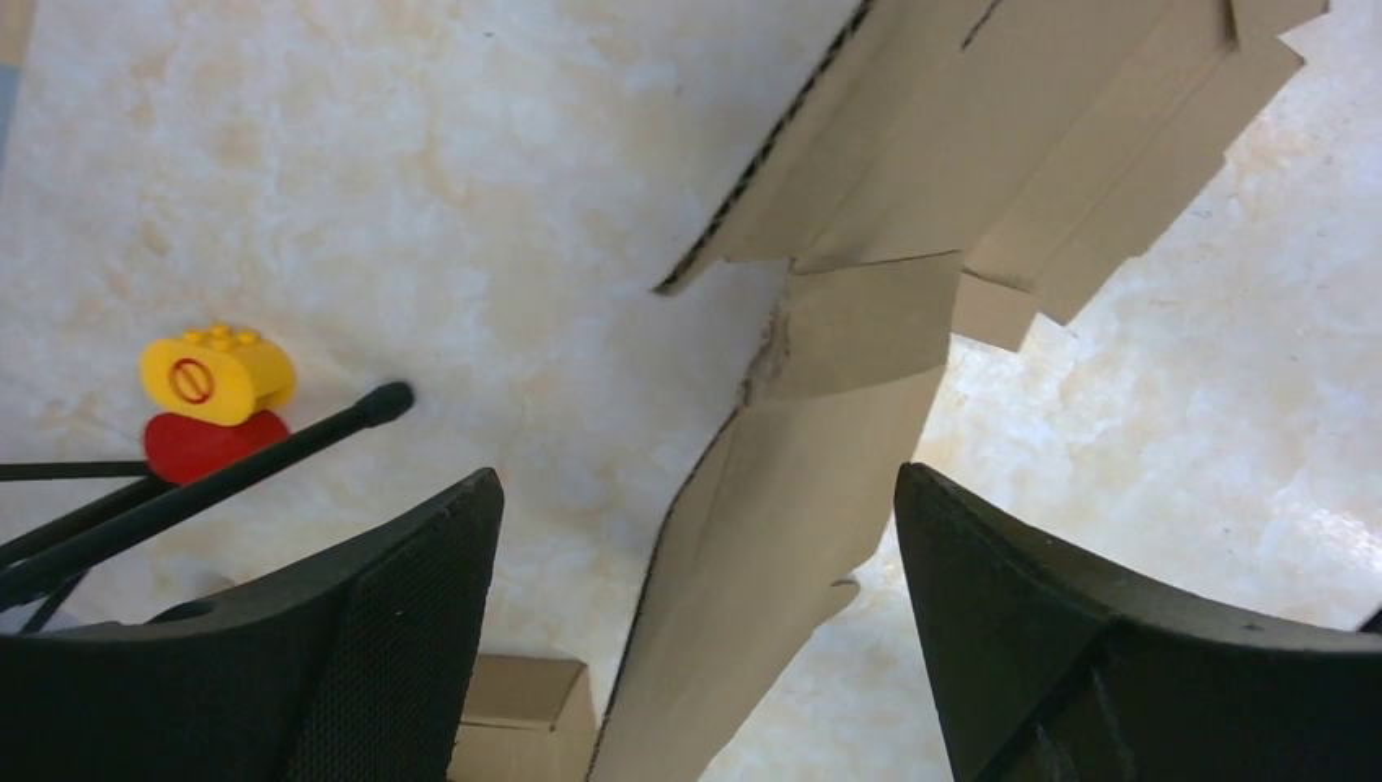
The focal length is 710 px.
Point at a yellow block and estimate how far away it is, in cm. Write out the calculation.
Location: (217, 375)
Edges: (205, 332), (232, 425)
Apparent size = sqrt((232 - 205)^2 + (425 - 332)^2) = 97 px
Actual size ≈ 4.9 cm
Distance = focal length * actual size / apparent size = 710 * 4.9 / 97 = 35.9 cm
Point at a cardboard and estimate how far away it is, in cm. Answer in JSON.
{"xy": [525, 737], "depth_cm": 35.4}
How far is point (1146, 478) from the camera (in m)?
0.324
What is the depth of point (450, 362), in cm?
36.0
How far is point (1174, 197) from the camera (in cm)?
28.8
